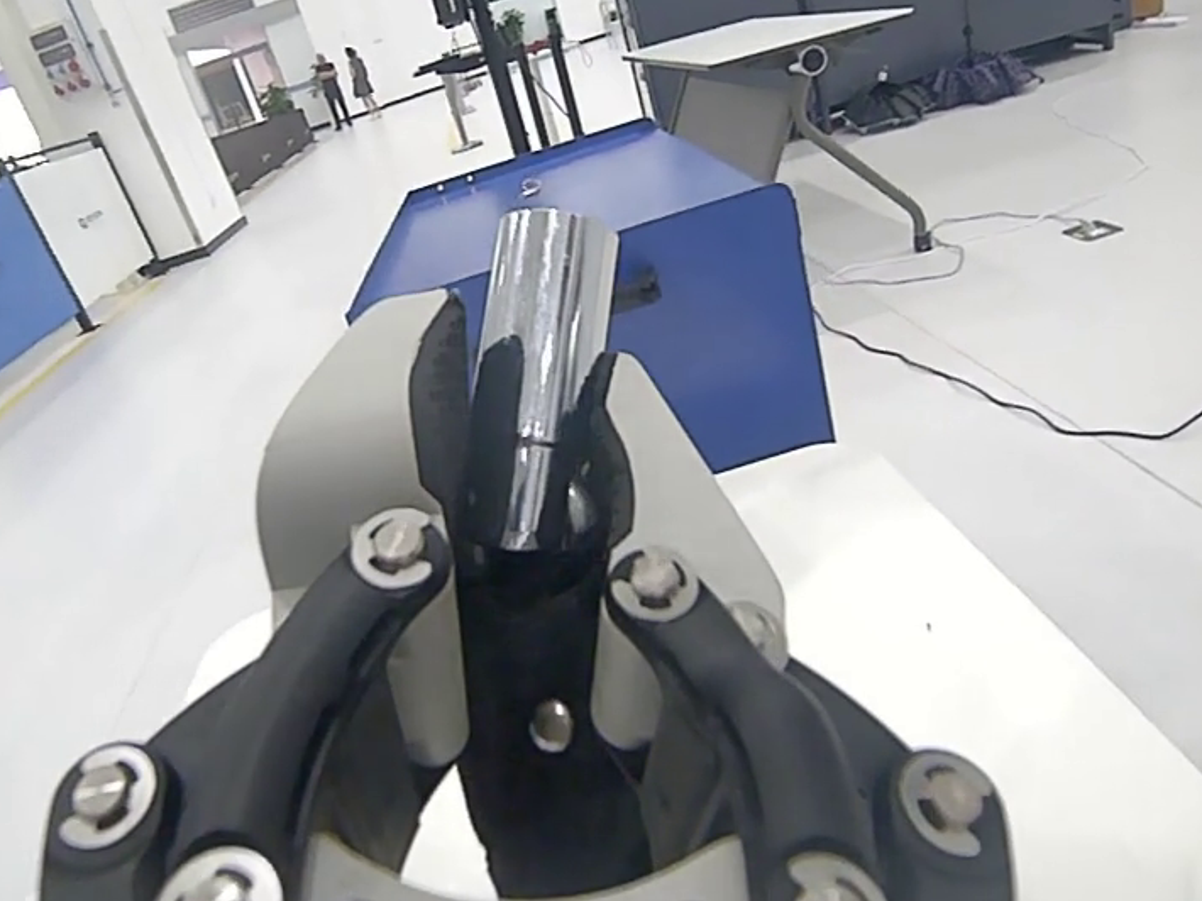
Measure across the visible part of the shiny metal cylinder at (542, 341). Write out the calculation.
True span ≈ 5.0 cm
Edges: (516, 548), (560, 211)
Apparent span = √((560 − 516)² + (548 − 211)²) = 340 px
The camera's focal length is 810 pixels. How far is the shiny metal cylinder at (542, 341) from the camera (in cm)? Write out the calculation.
Distance from the camera = focal length × true span ÷ apparent span = 810 × 5.0 ÷ 340 = 11.9 cm
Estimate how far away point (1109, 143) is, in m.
2.964
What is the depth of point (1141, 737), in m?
0.386
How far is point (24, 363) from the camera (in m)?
4.821
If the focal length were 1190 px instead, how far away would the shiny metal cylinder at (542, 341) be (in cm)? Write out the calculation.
Distance from the camera = focal length × true span ÷ apparent span = 1190 × 5.0 ÷ 340 = 17.5 cm
